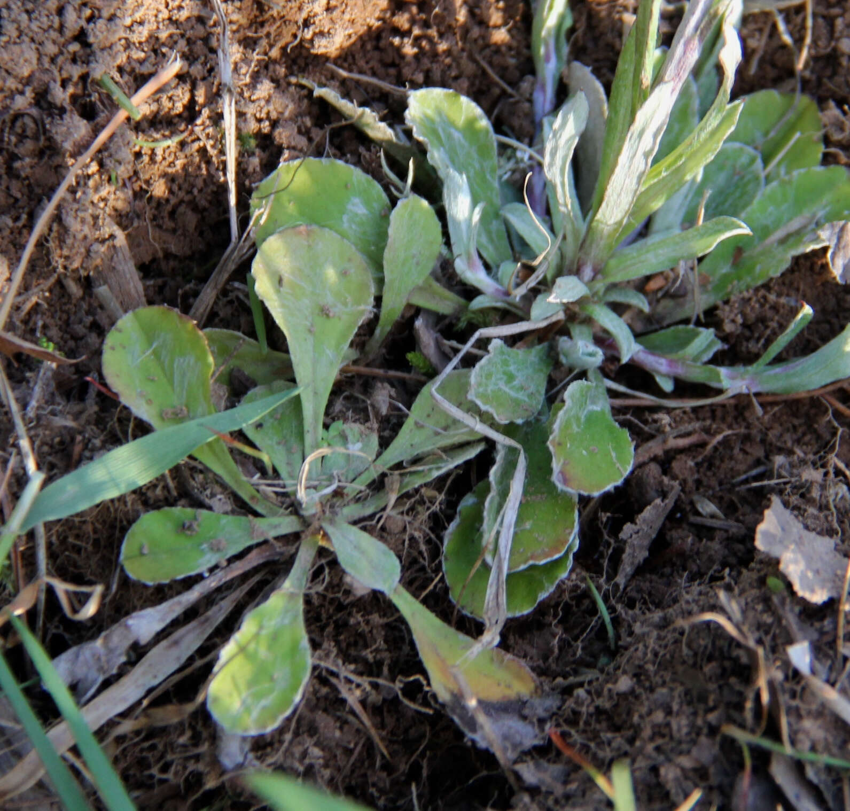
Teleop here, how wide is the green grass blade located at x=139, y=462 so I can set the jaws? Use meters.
0.006 meters
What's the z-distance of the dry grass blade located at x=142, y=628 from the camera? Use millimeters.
142 millimeters
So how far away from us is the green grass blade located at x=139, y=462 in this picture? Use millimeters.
143 millimeters
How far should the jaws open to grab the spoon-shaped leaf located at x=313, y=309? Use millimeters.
17 millimeters
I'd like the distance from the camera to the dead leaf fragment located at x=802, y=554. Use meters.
0.141 meters
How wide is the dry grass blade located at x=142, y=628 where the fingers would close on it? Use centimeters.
0.4 centimeters
